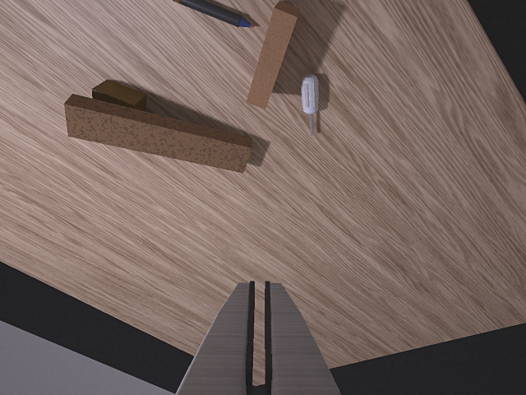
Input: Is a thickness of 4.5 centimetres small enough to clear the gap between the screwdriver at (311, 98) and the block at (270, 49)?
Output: No
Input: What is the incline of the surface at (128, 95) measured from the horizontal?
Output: 90°
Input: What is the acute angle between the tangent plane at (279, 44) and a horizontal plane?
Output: 0°
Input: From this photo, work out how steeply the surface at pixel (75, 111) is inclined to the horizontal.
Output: 14°
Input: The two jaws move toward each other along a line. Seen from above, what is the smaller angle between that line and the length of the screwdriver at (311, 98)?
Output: 81°
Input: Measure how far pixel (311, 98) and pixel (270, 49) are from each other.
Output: 7.9 centimetres
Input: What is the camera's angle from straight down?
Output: 40°
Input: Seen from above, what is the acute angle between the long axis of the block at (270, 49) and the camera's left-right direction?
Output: 72°
